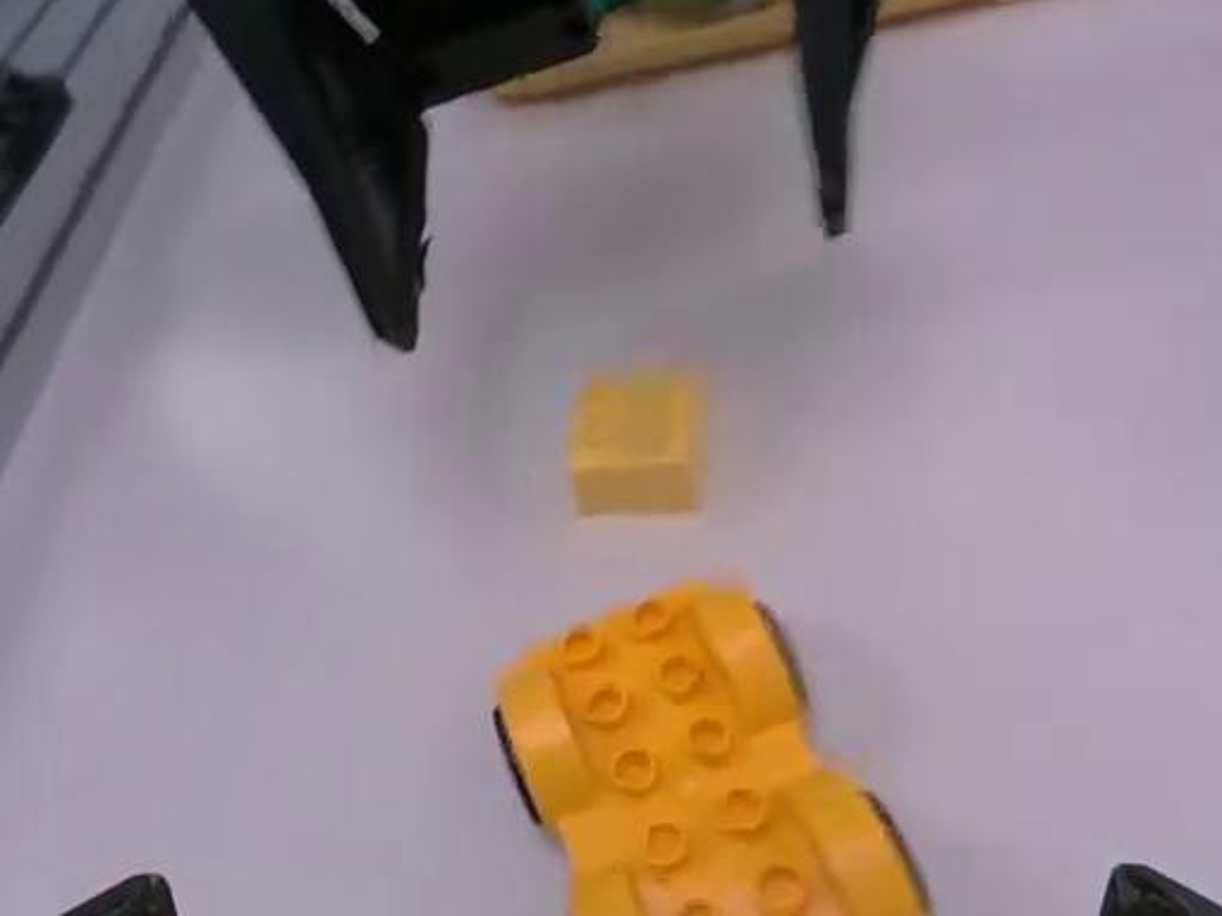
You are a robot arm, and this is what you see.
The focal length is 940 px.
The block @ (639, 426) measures 34 mm across.
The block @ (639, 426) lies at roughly 247 mm from the camera.
